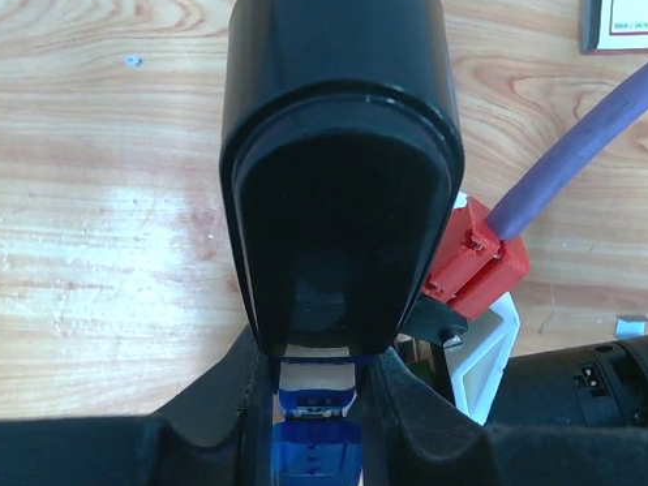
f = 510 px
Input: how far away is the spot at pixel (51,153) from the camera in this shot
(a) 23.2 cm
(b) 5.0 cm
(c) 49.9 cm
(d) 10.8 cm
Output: (a) 23.2 cm
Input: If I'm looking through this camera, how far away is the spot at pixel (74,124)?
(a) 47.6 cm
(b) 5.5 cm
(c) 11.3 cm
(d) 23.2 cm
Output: (d) 23.2 cm
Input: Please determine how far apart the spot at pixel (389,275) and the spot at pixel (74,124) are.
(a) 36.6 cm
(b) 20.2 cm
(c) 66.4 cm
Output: (b) 20.2 cm
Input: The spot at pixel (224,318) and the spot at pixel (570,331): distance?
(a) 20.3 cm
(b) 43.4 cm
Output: (a) 20.3 cm
